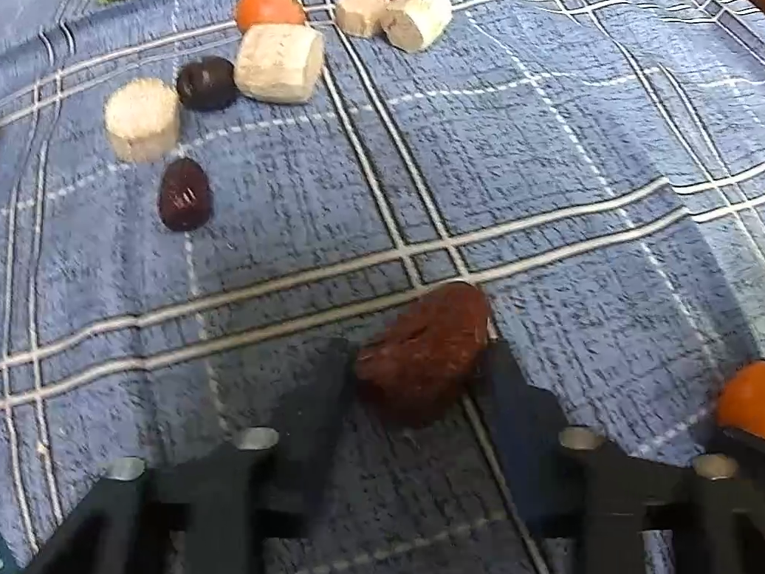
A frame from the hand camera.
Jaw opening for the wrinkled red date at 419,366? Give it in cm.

The wrinkled red date at 419,366 has a width of 2.5 cm.

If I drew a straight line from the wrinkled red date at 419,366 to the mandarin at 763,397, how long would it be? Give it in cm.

A straight line from the wrinkled red date at 419,366 to the mandarin at 763,397 would be 10.7 cm long.

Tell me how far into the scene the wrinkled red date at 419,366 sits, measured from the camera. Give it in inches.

In this image, the depth of the wrinkled red date at 419,366 is roughly 4.2 in.

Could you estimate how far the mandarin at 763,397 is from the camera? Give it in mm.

From where the picture was taken, the mandarin at 763,397 is about 103 mm away.

